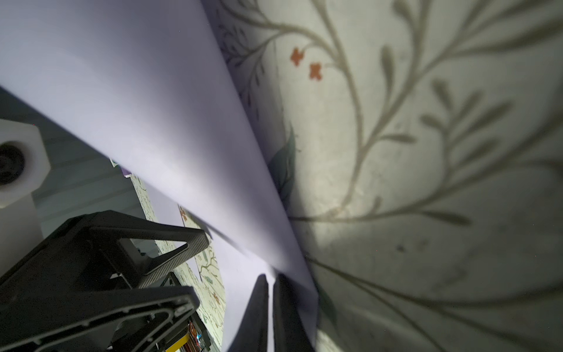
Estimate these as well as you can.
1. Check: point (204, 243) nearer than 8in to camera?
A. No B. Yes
B
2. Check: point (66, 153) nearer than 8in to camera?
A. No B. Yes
A
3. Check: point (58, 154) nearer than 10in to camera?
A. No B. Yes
A
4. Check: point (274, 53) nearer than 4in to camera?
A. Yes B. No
A
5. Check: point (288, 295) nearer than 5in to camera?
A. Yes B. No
A
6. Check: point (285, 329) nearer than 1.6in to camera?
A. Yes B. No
B
